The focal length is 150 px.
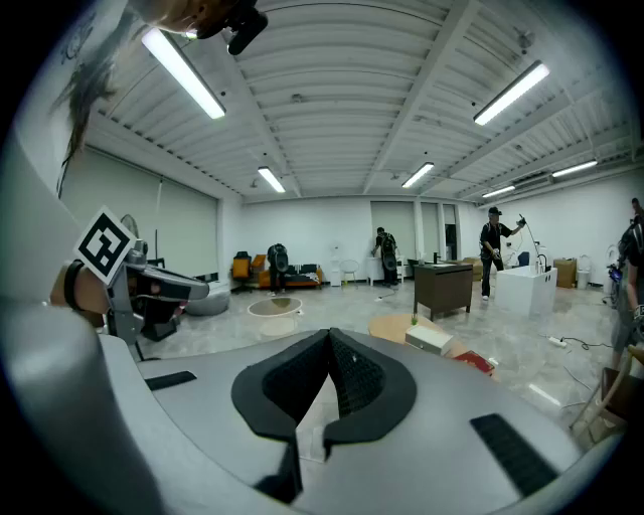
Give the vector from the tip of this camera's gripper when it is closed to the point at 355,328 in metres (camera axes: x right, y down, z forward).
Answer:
(0.343, 0.872, 1.752)

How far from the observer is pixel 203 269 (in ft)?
10.11

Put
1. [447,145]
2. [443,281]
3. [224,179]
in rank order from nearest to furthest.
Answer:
[443,281] < [447,145] < [224,179]

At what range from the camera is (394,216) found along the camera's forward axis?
4.53m

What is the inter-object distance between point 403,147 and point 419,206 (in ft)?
8.79

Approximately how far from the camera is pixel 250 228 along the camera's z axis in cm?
437.0

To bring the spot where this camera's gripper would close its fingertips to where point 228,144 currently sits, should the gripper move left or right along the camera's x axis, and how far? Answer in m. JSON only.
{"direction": "left", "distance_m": 1.680}

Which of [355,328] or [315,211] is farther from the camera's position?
[315,211]

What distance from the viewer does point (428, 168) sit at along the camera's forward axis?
7.824ft

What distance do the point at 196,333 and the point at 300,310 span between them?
1.65 metres

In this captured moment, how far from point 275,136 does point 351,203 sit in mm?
2923

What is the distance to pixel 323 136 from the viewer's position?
2082mm

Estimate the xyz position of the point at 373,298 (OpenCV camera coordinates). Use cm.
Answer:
(91.2, 85.0, 303.4)

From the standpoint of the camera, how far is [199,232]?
2952 millimetres

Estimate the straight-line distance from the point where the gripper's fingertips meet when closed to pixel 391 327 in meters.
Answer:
1.11

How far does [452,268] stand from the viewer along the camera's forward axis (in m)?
1.71

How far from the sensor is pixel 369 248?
442.1 centimetres

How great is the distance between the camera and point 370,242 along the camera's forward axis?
4424 millimetres

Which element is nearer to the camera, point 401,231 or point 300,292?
point 300,292

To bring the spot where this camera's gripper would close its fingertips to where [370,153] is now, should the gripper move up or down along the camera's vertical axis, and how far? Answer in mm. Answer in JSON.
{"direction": "up", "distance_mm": 2078}

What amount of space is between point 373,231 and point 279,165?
3178mm

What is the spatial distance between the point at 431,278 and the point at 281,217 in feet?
13.49

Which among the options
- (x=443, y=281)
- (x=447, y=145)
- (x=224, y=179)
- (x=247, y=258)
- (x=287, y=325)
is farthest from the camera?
(x=247, y=258)

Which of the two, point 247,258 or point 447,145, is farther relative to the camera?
point 247,258

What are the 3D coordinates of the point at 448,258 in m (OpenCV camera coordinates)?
(4.093, 0.021, 4.486)

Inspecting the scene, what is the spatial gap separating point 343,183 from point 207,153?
3.29 metres

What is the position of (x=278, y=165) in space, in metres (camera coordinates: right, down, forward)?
(-1.084, -1.935, 2.820)
